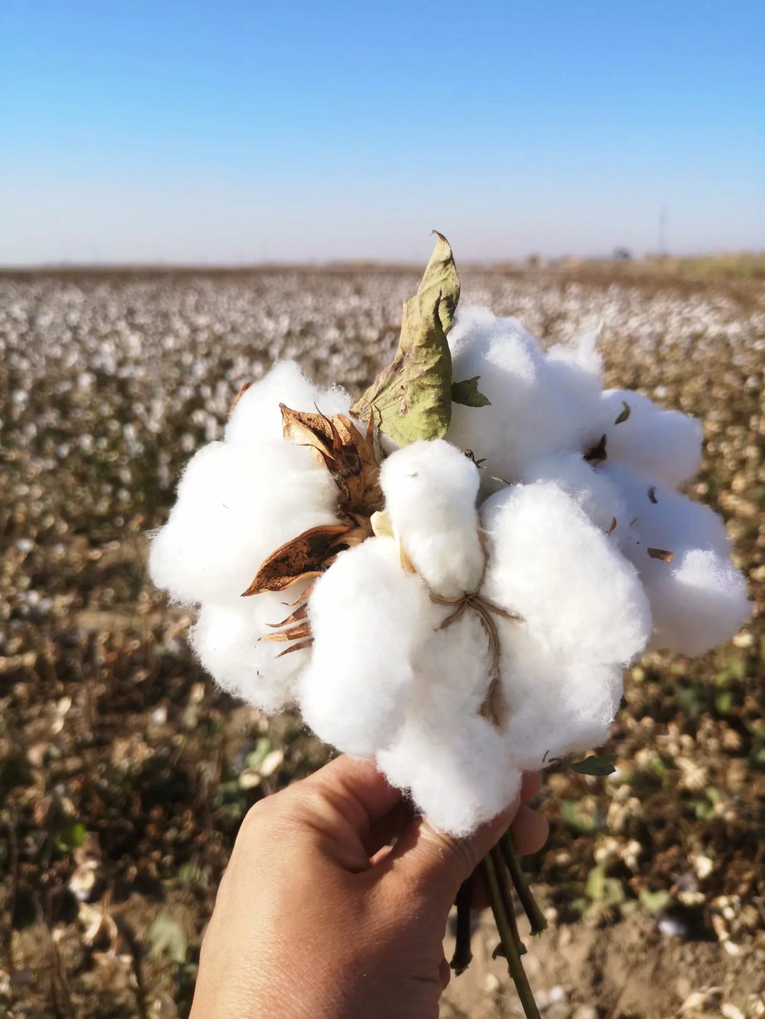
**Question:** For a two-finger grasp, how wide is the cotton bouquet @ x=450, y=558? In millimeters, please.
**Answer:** 185 mm

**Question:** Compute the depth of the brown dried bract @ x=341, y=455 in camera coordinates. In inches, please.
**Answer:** 10.2 in

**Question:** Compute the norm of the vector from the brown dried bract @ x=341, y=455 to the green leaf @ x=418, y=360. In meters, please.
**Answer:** 0.040 m

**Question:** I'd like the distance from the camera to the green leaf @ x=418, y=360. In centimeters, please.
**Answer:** 24.6 cm

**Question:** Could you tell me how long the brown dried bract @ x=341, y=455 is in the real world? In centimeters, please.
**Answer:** 4.6 cm

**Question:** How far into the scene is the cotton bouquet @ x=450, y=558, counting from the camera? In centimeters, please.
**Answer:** 24.1 cm

